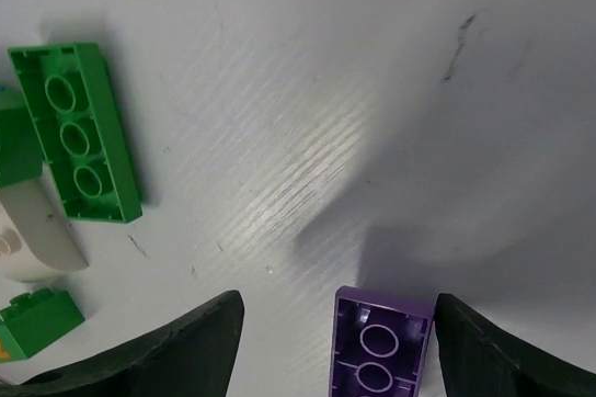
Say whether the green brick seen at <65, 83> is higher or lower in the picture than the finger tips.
higher
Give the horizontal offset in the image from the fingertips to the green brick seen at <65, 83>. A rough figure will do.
left by 10 centimeters
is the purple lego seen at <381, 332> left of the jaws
nope
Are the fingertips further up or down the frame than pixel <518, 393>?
up
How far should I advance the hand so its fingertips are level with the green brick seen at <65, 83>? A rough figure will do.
approximately 6 centimeters
